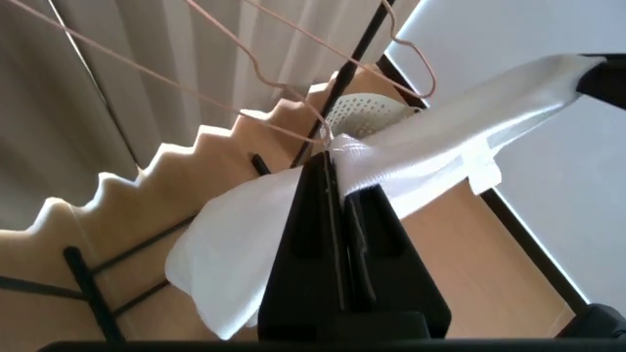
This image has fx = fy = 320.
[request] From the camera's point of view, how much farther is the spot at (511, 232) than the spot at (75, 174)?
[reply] Around 0.594 m deeper.
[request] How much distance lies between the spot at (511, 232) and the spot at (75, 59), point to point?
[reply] Close to 1.904 m.
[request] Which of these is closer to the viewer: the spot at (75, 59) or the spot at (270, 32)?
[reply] The spot at (75, 59), by the look of it.
